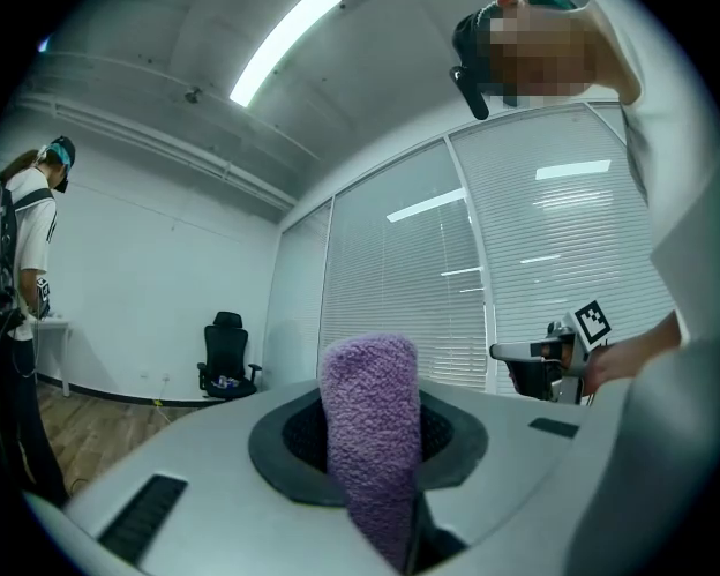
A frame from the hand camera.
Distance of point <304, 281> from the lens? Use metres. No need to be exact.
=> About 1.62 metres
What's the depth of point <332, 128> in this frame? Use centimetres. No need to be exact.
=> About 198 centimetres
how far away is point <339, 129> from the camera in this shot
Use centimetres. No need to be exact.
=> About 199 centimetres
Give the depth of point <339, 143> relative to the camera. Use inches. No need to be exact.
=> About 78 inches
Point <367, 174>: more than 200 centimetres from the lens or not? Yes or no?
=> No
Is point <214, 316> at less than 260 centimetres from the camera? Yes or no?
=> Yes
